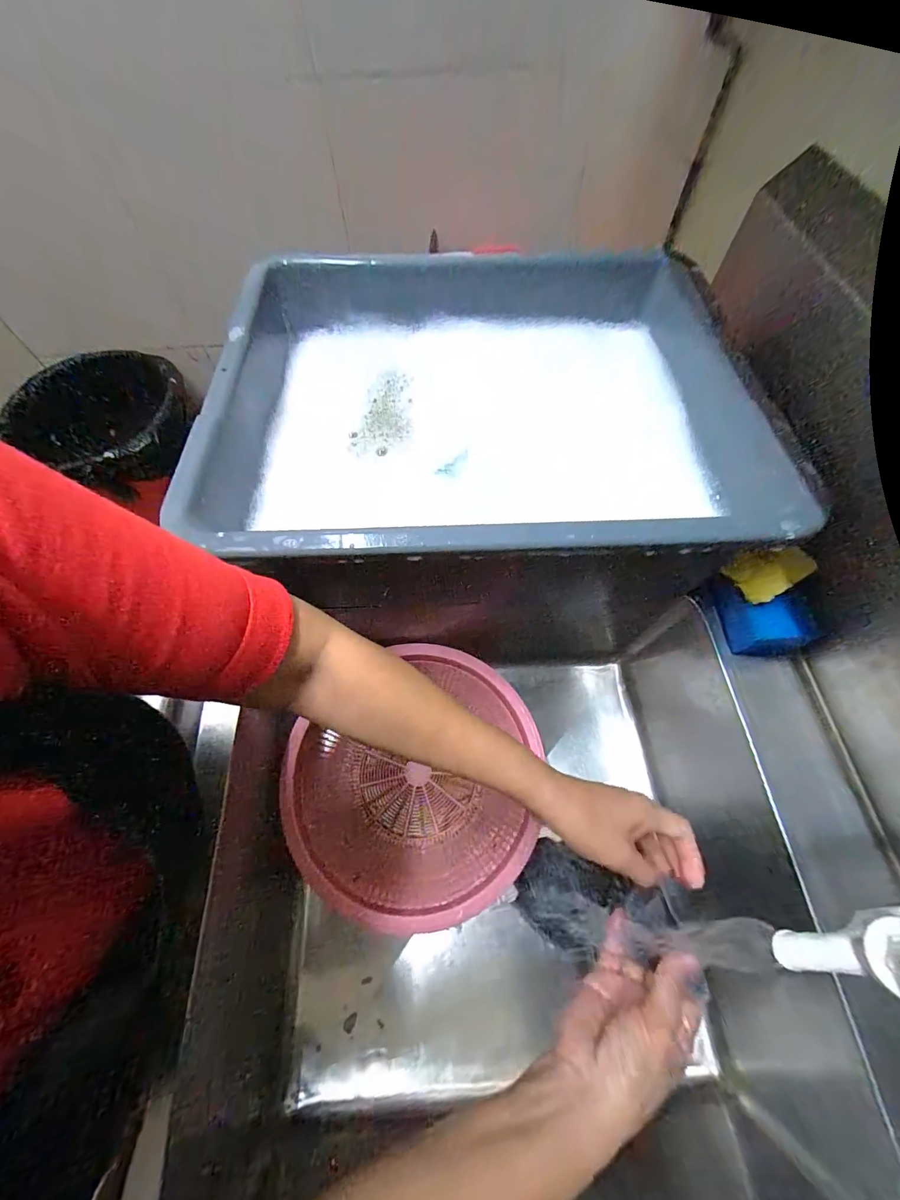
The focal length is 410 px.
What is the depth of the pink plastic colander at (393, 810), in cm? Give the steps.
Edge pixels: (406, 644), (406, 937)
Real span ≈ 40.3 cm
Apparent span = 937 − 644 = 293 px
Distance = focal length × real span / apparent span = 410 × 40.3 / 293 = 56.4 cm
